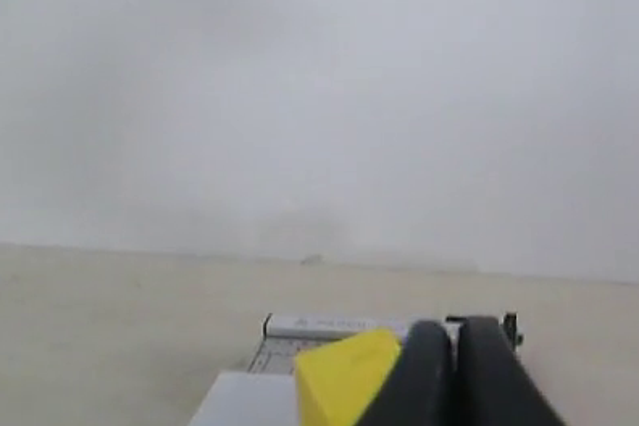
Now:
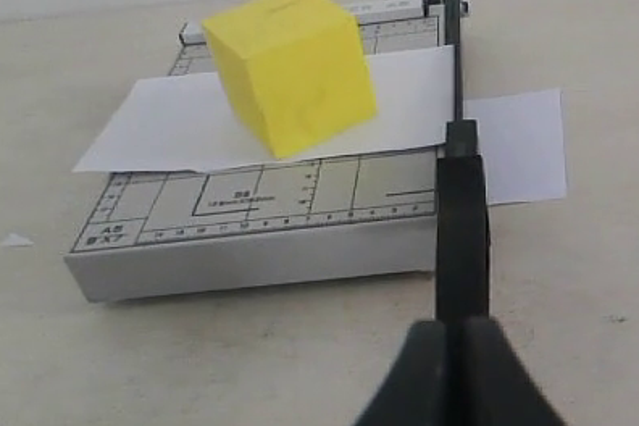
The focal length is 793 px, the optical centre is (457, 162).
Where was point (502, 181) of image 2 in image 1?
out of view
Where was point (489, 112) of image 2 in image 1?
out of view
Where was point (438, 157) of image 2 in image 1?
out of view
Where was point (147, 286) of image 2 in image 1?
out of view
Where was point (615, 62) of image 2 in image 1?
out of view
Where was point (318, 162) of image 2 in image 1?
out of view
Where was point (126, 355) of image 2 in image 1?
out of view
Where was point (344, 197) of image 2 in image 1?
out of view
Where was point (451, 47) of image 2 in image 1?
hidden
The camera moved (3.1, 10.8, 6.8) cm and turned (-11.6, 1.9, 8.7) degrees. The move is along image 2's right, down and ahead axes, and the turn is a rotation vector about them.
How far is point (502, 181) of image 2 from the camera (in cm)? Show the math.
Match in image 1: out of view, so can't triangulate
Estimated depth ≈ 43.4 cm
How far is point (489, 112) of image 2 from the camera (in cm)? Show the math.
Match in image 1: out of view, so can't triangulate
Estimated depth ≈ 49.0 cm
